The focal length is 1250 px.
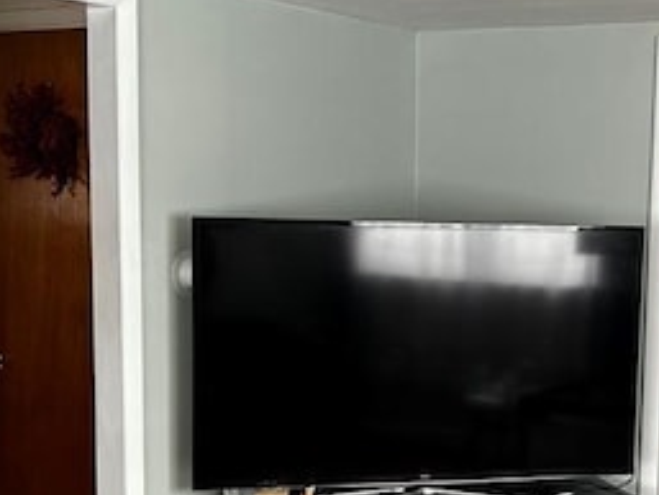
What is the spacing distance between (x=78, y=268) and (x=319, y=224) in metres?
0.90

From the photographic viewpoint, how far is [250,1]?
4093 millimetres

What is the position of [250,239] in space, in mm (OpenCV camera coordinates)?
(-232, -20, 3807)

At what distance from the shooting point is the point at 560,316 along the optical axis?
4072 millimetres

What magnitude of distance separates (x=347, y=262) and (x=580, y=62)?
4.07 ft

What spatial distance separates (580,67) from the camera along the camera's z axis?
14.7 feet

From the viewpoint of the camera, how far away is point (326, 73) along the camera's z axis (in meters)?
4.43

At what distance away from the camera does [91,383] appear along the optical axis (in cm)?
426

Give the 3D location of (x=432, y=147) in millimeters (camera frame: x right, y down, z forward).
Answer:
(402, -387, 4879)

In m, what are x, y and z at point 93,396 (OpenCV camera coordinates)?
(-0.73, 0.47, 4.03)

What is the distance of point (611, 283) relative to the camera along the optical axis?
4.09m

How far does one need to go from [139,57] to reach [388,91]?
1.27 m

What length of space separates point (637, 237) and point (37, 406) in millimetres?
2139

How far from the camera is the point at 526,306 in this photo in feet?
13.3

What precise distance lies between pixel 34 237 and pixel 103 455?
3.00ft

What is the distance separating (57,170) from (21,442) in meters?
0.98

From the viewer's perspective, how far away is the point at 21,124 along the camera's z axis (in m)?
4.36

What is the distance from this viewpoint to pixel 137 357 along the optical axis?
3803 millimetres
